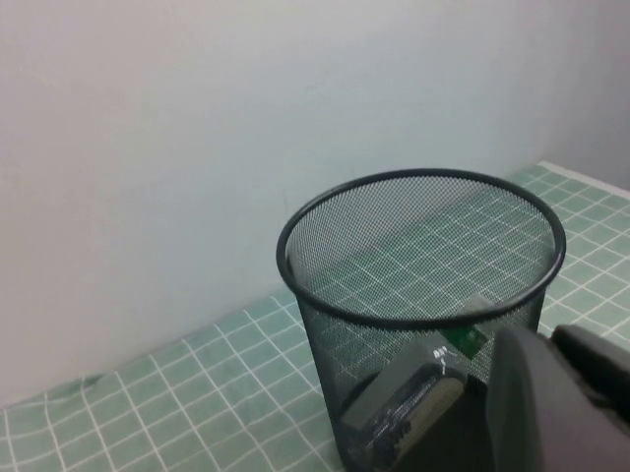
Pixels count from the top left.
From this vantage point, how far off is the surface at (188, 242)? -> Maybe 74 centimetres.
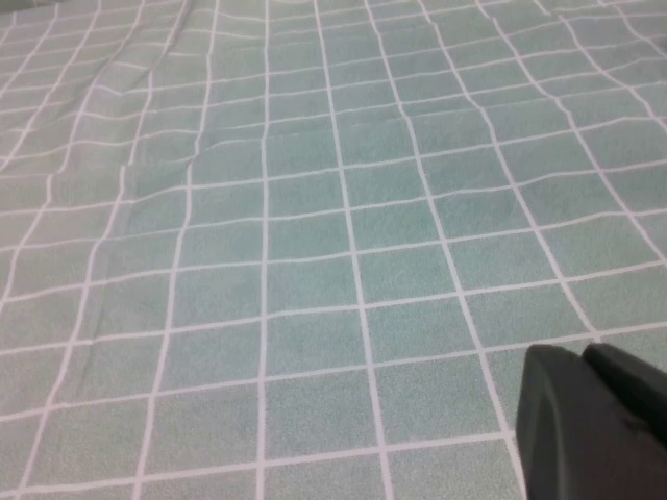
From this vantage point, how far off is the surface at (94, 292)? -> Maybe 32 centimetres.
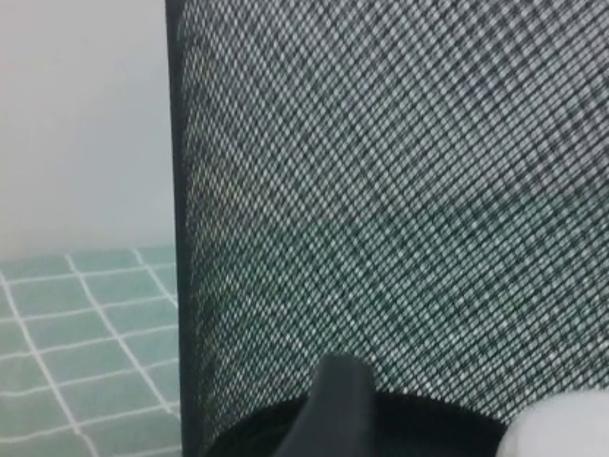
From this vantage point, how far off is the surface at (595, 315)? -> Maybe 27 centimetres.
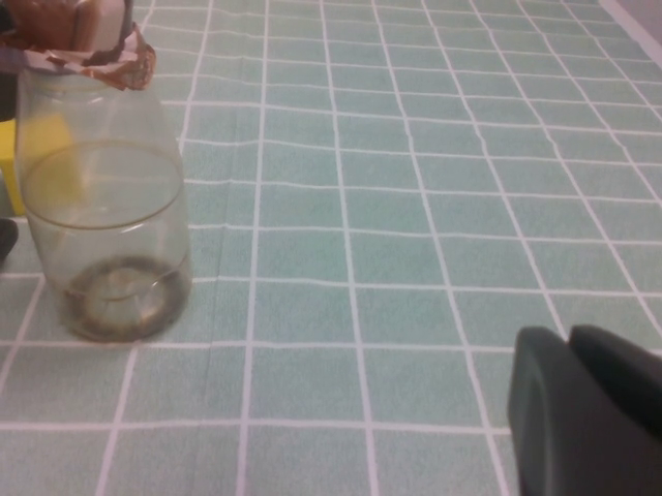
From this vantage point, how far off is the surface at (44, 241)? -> Maybe 26 centimetres.
